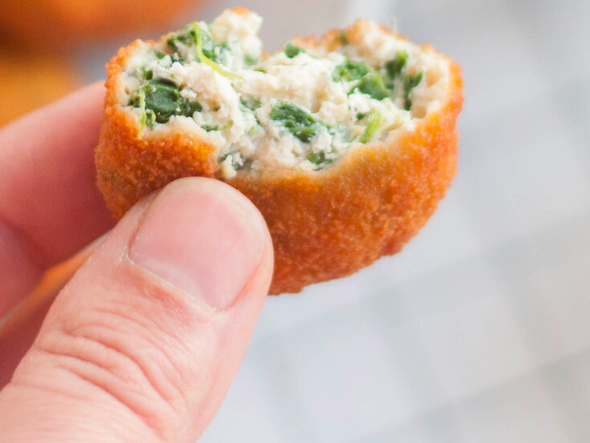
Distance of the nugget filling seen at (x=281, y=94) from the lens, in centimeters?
15.8 cm
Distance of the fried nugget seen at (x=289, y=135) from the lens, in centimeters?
15.5 cm
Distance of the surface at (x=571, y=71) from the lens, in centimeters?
27.0 cm
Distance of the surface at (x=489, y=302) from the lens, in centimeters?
25.7 cm
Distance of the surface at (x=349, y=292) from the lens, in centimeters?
25.7 cm
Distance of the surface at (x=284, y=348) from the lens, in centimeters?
25.5 cm
